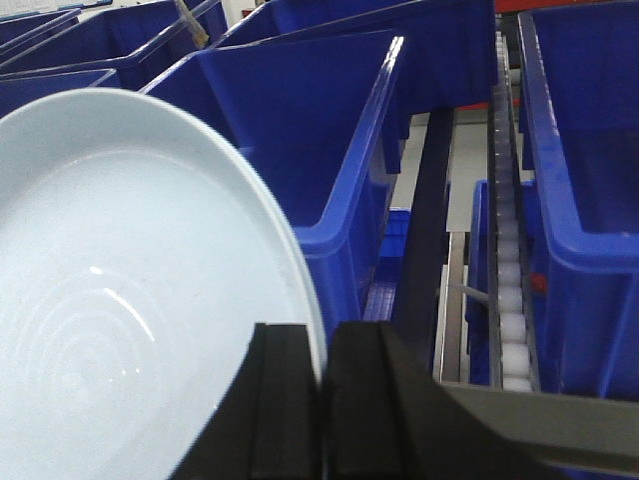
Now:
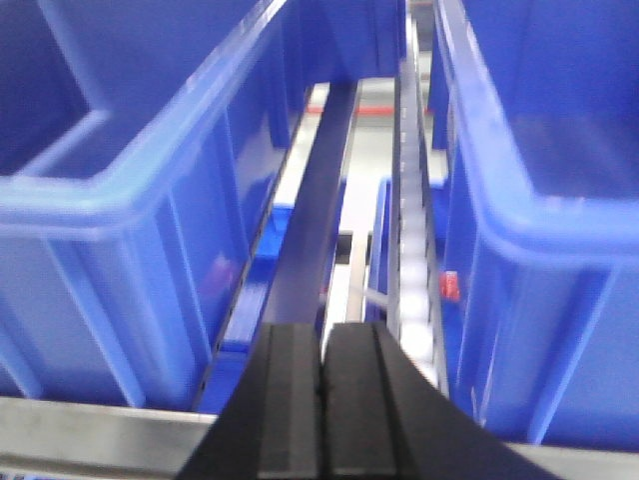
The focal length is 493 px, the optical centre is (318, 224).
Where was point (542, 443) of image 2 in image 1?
[605, 397]
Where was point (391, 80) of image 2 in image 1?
[486, 104]
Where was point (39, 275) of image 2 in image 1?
hidden
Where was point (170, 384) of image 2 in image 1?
hidden
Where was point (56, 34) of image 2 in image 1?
[214, 91]
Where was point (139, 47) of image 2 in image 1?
[276, 96]
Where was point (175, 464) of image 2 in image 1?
hidden
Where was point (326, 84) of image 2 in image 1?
[428, 112]
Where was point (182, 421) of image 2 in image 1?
hidden
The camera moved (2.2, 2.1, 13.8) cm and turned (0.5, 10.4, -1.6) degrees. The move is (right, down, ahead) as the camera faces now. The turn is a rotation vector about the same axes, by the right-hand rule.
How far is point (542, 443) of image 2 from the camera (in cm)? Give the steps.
In image 1: (605, 397)
Lens distortion: small
With the camera's turn undone = (605, 397) rotated by (-0.5, -10.4, 1.6) degrees = (492, 394)
Parallax in x = 492 − 542 = -50 px
Pixels from centre = 492 − 318 = 174 px
Depth = (focal length × move right − pixels from centre × move ahead) ÷ parallax = (493 × 2.2 − 174 × 13.8) ÷ (-50) = (1084.6 − 2401.2) ÷ (-50) = -1316.6 ÷ (-50) = 26.3 cm
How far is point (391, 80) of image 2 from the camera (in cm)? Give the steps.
In image 1: (486, 104)
Lens distortion: small
With the camera's turn undone = (486, 104) rotated by (-0.5, -10.4, 1.6) degrees = (394, 117)
Parallax in y = 117 − 80 = 37 px
Pixels from centre = 117 − 224 = -107 px
Depth = (focal length × move down − pixels from centre × move ahead) ÷ parallax = (493 × 2.1 − (-107) × 13.8) ÷ 37 = (1035.3 − (-1476.6)) ÷ 37 = 2511.9 ÷ 37 = 67.9 cm
